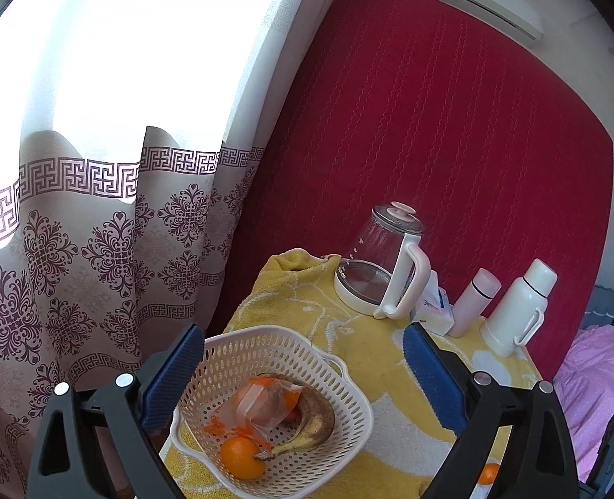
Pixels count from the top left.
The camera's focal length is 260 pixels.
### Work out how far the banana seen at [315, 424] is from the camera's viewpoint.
0.192 m.

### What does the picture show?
Two open grippers are in front of a table with a white basket of fruit, a glass kettle and two bottles, beside a patterned curtain.

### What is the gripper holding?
The grippers are open and not holding anything.

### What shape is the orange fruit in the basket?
It is round.

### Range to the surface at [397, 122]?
0.791 m.

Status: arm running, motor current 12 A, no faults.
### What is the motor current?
12 A

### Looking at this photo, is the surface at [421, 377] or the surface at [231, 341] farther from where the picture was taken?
The surface at [231, 341].

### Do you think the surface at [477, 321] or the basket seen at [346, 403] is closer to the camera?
The basket seen at [346, 403].

